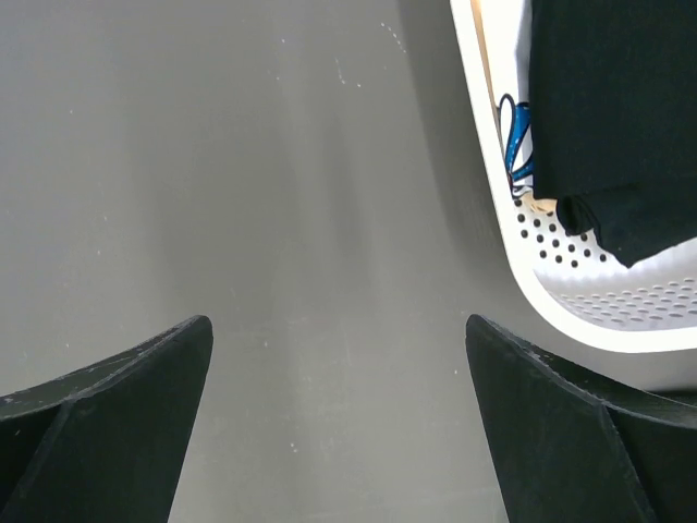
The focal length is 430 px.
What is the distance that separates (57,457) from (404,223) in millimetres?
279

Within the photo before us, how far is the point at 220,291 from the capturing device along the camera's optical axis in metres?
0.33

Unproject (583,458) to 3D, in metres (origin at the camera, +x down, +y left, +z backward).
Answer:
(0.035, -0.043, -0.077)

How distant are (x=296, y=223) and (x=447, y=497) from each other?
0.806 ft

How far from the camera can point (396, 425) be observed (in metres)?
0.33

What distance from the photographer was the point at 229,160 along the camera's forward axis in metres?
0.33

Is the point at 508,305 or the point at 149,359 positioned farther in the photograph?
the point at 508,305

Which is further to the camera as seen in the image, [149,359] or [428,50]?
[428,50]

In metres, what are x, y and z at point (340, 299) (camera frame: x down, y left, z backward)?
(0.026, 0.006, -0.330)

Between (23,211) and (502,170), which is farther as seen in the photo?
(23,211)

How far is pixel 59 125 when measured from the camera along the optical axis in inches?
13.08

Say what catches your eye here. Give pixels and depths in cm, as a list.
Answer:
- table [272, 163]: 32.7 cm
- basket [492, 185]: 23.6 cm
- black t-shirt [615, 109]: 22.6 cm

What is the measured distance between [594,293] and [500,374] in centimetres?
25.1

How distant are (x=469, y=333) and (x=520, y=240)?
109 millimetres

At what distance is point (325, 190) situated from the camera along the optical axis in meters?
0.33

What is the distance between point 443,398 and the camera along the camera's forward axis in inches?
13.04

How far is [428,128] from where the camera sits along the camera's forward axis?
0.32m

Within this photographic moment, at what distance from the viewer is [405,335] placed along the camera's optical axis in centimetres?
33.0
